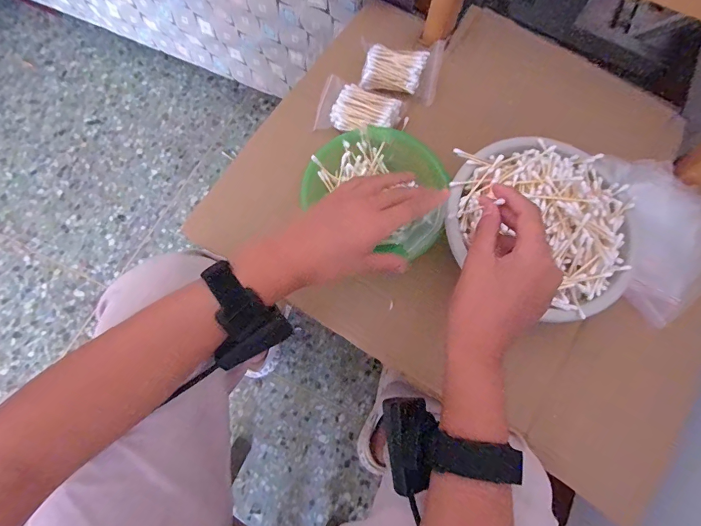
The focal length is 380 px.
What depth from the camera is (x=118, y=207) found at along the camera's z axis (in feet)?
3.03

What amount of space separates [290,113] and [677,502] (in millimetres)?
659

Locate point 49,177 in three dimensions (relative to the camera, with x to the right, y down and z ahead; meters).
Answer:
(-0.736, -0.210, 0.939)

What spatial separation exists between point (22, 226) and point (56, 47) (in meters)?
0.52

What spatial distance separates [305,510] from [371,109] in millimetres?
745

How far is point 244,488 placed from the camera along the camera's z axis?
76.6 cm

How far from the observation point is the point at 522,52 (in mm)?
543

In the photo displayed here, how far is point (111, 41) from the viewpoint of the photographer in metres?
1.03

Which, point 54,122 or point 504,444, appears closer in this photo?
point 504,444

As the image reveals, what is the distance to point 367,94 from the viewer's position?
479mm

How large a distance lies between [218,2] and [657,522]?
1066 millimetres

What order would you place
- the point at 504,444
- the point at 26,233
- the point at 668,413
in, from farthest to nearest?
the point at 26,233 → the point at 668,413 → the point at 504,444

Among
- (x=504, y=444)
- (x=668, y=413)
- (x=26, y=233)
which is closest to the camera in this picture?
(x=504, y=444)

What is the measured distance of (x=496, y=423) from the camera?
0.28 meters

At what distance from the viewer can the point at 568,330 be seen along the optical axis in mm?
431

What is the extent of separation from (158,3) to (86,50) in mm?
384

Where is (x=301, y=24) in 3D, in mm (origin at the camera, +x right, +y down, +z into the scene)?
(-89, -437, 704)

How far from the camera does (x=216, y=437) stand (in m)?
0.40

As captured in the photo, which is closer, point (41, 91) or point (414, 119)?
point (414, 119)

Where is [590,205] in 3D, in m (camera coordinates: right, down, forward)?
(0.229, -0.055, 0.368)

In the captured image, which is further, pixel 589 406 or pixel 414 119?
pixel 414 119

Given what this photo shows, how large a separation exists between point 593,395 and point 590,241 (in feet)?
0.57

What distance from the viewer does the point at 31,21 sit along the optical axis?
1057mm
